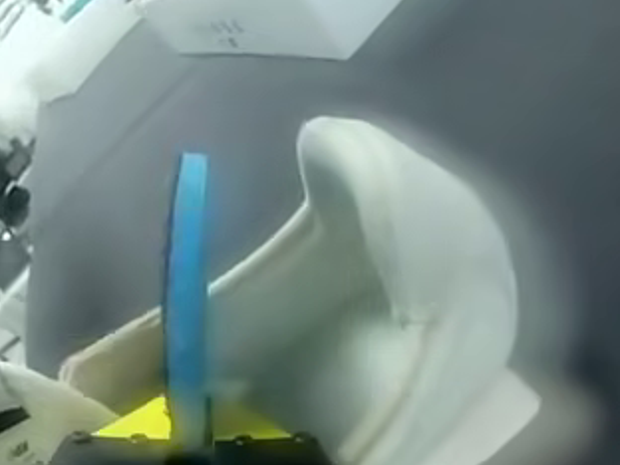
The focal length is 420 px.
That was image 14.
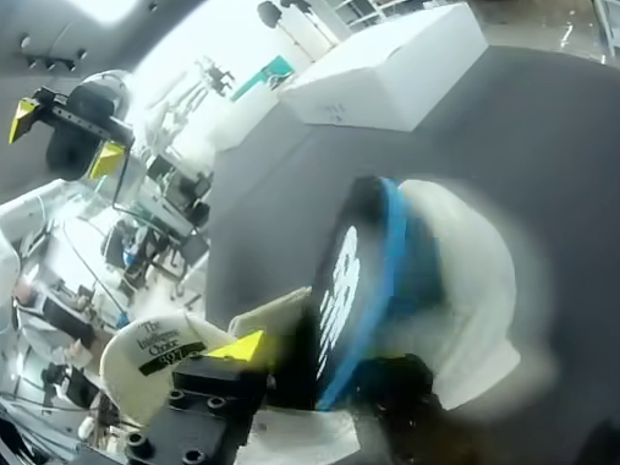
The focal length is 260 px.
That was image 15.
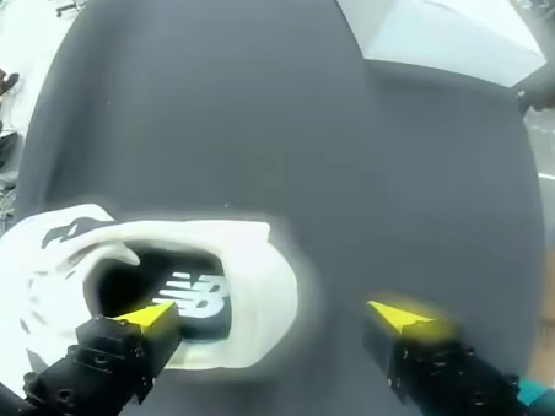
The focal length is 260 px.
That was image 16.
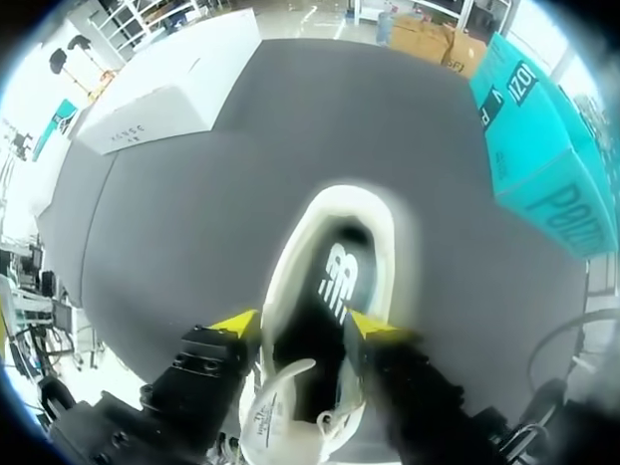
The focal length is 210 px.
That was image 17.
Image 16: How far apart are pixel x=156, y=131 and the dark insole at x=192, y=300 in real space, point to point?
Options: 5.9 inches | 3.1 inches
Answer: 5.9 inches
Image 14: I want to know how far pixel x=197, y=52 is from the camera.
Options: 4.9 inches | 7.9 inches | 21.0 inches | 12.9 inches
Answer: 21.0 inches
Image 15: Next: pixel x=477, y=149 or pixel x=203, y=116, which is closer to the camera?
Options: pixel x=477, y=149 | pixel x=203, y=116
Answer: pixel x=477, y=149
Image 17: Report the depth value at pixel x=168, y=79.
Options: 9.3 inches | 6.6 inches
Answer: 6.6 inches
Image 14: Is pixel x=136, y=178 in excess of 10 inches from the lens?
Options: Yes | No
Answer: Yes
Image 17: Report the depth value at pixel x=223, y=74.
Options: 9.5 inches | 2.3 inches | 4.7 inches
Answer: 9.5 inches
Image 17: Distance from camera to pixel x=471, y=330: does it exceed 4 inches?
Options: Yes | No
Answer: Yes
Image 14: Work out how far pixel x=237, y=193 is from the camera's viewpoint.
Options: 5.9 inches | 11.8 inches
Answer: 11.8 inches
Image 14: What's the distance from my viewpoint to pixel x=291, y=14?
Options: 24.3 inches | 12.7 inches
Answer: 12.7 inches
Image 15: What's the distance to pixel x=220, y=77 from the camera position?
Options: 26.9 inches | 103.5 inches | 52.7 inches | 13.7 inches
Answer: 52.7 inches
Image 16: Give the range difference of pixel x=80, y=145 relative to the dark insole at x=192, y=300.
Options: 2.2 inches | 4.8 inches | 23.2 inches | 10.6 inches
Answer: 2.2 inches
